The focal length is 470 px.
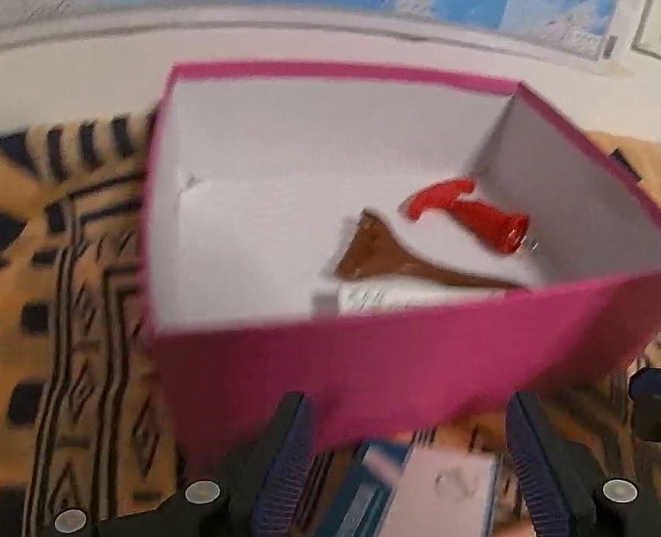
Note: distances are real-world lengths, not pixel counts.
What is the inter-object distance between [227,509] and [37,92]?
0.381 metres

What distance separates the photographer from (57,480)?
0.188 meters

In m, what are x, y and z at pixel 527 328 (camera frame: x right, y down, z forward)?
(0.083, 0.026, 0.187)

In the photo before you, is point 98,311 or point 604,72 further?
point 604,72

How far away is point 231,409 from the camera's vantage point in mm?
175

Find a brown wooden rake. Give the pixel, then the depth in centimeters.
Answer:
(401,264), 31.6 centimeters

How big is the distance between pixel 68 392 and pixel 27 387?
0.029 metres

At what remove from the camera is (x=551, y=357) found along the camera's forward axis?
8.55 inches

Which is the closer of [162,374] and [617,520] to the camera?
[617,520]

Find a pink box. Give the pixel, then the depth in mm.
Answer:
(424, 355), 179 mm

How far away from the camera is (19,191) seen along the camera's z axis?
0.329 meters

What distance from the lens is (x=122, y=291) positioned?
0.967ft

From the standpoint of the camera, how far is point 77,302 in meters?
0.282

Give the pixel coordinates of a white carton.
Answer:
[386,298]

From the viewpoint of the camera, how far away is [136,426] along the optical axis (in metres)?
0.219

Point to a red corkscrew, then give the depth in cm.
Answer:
(470, 218), 36.2 cm

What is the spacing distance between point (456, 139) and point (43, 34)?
369mm

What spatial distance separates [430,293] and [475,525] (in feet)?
0.479

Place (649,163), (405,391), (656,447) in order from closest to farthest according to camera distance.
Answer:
(405,391)
(656,447)
(649,163)

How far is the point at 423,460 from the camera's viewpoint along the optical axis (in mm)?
196

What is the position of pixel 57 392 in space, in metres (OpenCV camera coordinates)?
(-0.157, 0.067, 0.228)
